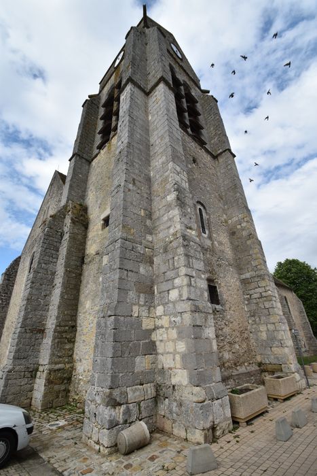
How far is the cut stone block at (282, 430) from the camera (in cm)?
353.1
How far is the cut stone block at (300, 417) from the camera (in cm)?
399.8
